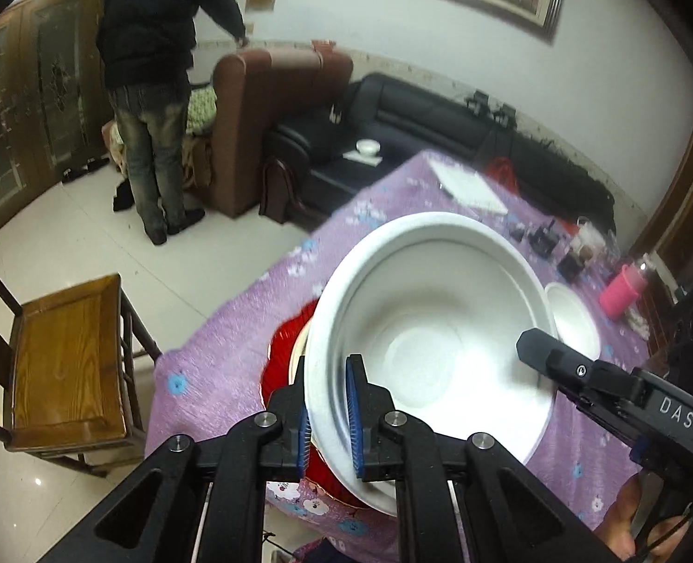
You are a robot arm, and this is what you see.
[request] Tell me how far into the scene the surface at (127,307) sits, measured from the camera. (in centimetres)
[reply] About 59.8 cm.
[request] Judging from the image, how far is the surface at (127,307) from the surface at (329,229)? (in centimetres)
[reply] About 60.7 cm.
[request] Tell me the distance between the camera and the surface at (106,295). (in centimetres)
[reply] About 50.2 cm.
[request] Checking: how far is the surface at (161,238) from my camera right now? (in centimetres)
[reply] About 125.0 cm.
